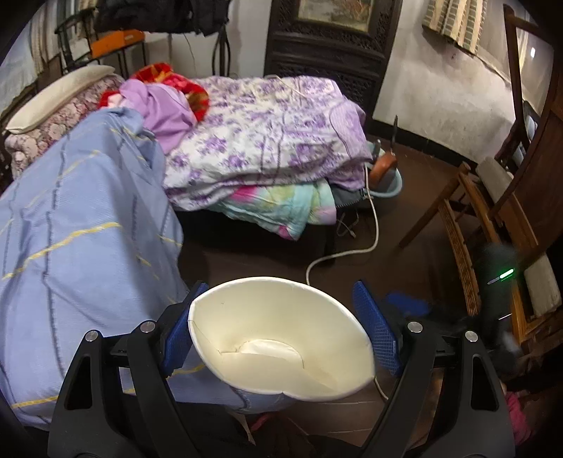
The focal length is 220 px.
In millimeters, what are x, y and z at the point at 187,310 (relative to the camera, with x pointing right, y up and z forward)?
(-42, -37, 84)

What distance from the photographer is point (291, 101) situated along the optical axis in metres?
0.660

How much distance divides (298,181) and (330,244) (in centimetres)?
33.8

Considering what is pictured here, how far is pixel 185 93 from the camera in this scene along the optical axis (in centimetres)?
67.1

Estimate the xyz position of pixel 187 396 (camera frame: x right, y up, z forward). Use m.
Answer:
(-0.081, -0.146, 0.129)

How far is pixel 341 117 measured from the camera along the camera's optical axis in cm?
39.6

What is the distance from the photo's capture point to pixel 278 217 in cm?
48.6

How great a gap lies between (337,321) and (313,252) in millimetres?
657

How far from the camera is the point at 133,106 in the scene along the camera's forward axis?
0.404 metres

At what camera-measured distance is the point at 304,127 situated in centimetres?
41.2

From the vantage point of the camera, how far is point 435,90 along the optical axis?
36.80 inches

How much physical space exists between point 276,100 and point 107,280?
0.767 metres

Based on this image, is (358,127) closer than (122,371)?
No

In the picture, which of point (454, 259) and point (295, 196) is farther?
point (454, 259)

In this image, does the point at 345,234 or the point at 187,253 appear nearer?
the point at 187,253

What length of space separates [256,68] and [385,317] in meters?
1.440

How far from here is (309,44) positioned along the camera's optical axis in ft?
2.478

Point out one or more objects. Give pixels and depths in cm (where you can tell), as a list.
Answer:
- white cord (376, 238)
- crumpled white paper cup (282, 338): 11.4 cm
